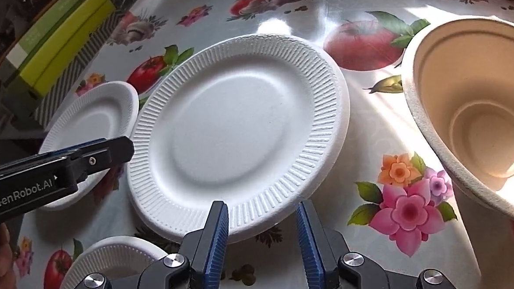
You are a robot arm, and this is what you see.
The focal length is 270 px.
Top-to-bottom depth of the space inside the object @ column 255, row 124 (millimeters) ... 18 mm
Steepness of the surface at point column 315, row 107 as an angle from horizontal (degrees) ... 29°
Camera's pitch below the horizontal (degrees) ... 51°
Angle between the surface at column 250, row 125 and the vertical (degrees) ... 88°
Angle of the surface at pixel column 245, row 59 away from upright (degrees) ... 66°
